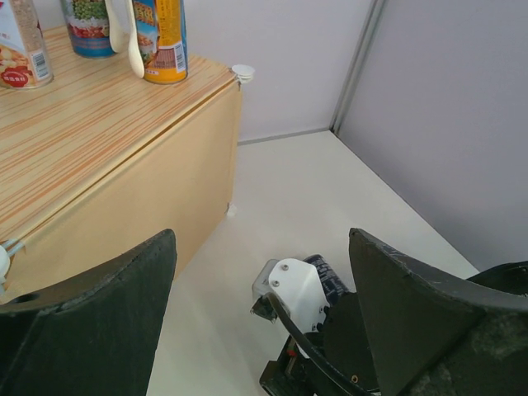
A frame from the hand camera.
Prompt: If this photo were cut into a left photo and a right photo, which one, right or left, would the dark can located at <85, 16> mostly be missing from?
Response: right

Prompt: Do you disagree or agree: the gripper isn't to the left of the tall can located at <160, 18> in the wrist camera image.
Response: agree

